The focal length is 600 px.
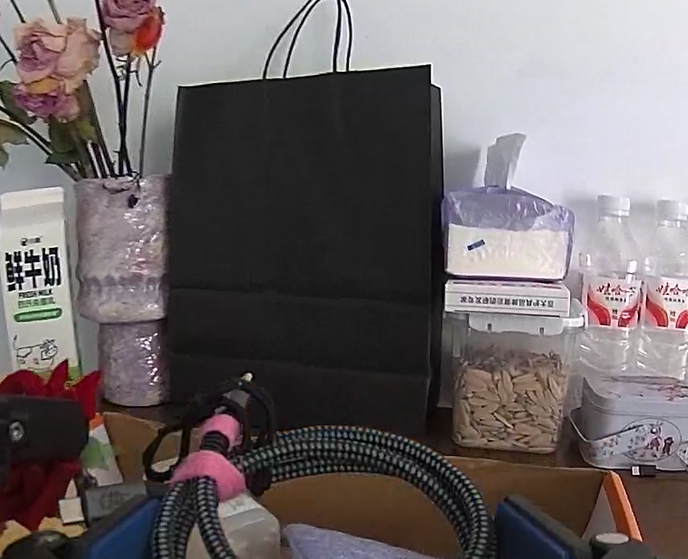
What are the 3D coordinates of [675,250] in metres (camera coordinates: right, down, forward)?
(0.318, -0.037, 0.517)

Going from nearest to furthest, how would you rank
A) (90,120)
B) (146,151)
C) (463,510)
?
(463,510) → (90,120) → (146,151)

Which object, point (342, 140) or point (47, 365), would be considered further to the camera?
point (47, 365)

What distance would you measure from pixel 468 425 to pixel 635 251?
23.3cm

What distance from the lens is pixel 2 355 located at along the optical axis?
0.778 m

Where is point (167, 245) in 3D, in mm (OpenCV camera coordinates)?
(-174, -36, 580)

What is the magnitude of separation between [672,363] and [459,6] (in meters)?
0.409

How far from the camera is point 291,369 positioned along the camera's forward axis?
538 millimetres

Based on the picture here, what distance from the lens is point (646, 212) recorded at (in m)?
0.530

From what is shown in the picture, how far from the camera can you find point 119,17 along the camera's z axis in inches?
18.16

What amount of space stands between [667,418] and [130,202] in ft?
1.717

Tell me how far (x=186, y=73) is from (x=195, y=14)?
74mm

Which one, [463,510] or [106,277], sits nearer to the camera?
[463,510]

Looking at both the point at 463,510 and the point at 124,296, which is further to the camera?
the point at 124,296

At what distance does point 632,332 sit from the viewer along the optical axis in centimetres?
51.9

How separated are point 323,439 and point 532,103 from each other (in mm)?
501

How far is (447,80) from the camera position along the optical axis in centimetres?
57.9

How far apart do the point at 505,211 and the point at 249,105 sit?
0.822 ft

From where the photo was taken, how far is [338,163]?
513 millimetres

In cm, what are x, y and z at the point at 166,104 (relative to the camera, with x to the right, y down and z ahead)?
(-20.2, -20.7, 65.6)

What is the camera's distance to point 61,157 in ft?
1.869

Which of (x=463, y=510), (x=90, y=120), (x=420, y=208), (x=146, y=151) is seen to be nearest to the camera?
(x=463, y=510)

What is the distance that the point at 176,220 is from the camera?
56.0cm
